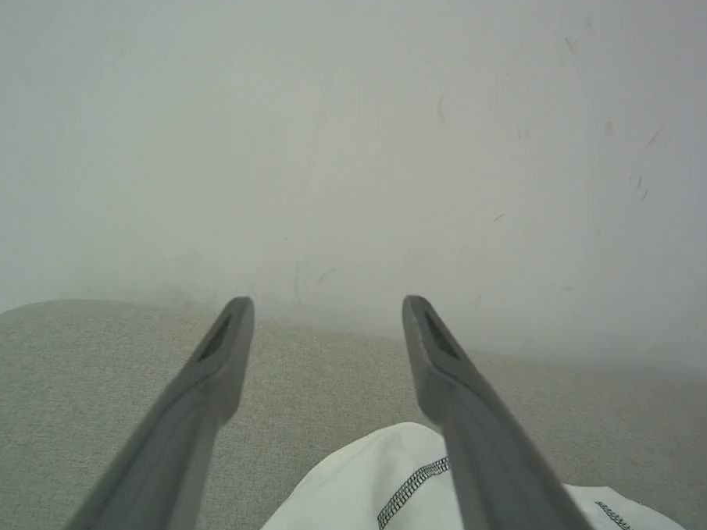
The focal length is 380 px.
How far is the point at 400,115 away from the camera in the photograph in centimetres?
42.6

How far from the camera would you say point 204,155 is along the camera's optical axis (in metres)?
0.433

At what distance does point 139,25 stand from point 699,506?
65.9cm

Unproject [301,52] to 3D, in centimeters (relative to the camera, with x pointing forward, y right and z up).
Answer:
(38.4, -5.4, 21.9)

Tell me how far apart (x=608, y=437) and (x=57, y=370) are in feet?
1.570

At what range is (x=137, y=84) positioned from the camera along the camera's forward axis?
38.6 cm

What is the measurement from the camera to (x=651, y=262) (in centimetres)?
56.6

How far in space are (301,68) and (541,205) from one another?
1.125 ft

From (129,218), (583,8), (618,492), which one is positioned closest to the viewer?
(618,492)

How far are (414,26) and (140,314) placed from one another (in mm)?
406

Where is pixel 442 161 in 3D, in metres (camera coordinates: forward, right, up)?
(0.458, 0.105, 0.124)

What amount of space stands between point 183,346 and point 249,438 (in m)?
0.119

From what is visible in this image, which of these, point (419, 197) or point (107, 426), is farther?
point (419, 197)

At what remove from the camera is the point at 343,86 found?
405 millimetres

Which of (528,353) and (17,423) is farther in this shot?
(528,353)

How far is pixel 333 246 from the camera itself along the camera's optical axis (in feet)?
1.670

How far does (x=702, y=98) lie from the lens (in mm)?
437

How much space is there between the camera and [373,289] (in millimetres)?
552

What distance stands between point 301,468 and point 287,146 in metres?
0.327

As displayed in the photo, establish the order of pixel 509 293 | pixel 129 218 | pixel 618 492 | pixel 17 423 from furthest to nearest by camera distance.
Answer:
pixel 509 293 > pixel 129 218 > pixel 618 492 > pixel 17 423

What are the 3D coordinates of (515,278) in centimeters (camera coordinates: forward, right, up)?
(56.1, 23.3, -2.0)

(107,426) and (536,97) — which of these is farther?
(536,97)

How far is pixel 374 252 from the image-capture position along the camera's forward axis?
51.9cm
